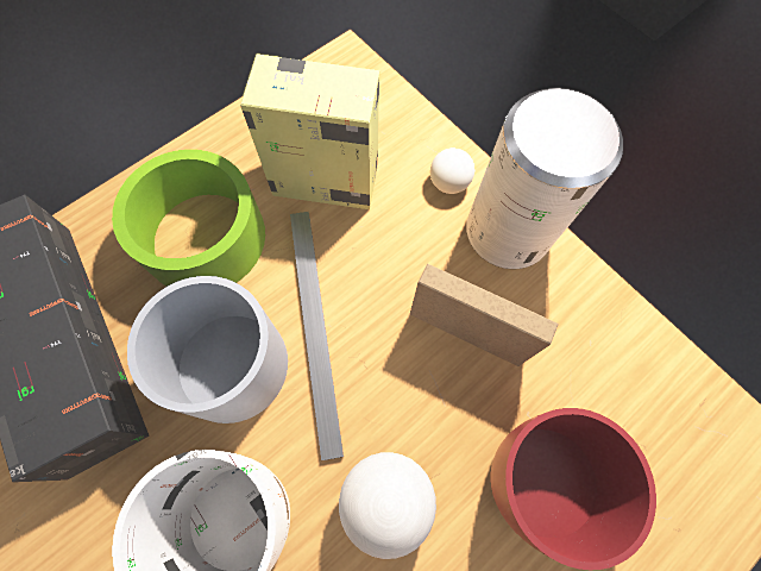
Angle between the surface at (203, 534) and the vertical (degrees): 90
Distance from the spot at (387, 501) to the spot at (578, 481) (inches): 5.3
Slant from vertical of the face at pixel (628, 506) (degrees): 3
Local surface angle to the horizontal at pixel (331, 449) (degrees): 0
